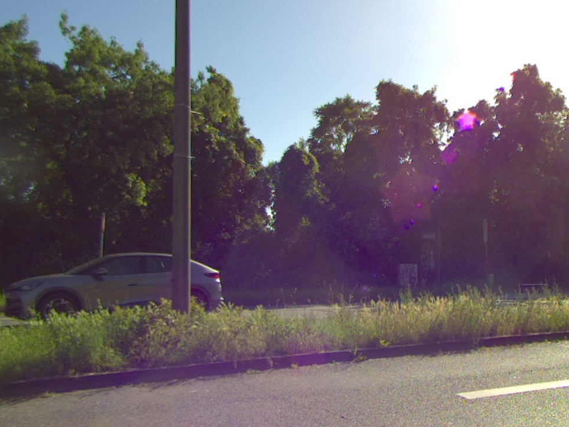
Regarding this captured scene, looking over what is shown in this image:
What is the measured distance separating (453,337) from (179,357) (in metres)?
4.43

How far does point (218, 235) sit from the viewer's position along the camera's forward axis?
31134mm

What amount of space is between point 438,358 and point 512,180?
28.8 m

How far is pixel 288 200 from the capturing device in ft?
105

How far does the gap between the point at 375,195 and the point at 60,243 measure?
1545 centimetres

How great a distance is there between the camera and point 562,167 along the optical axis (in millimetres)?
36839

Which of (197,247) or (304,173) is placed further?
(304,173)

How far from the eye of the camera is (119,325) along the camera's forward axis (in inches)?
348

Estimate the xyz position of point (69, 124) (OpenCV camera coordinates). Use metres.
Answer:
(-7.80, -3.14, 23.44)

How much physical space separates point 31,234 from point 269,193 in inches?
426

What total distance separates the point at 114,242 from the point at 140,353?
2185cm

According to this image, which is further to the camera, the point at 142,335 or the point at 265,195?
the point at 265,195

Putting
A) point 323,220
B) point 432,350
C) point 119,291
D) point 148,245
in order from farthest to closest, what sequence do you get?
point 323,220, point 148,245, point 119,291, point 432,350

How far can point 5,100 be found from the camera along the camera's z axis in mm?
22004

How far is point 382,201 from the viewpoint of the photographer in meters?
32.7

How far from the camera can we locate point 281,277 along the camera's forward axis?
2928cm

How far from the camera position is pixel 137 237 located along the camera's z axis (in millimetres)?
32059

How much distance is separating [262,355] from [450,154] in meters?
32.6

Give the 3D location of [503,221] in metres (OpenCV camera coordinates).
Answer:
(14.37, 0.48, 36.20)

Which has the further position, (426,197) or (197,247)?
(426,197)

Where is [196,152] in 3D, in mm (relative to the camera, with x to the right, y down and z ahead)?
(-4232, -2893, 30348)

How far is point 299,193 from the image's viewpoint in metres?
29.9

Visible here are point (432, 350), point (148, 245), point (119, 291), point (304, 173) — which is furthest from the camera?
point (304, 173)
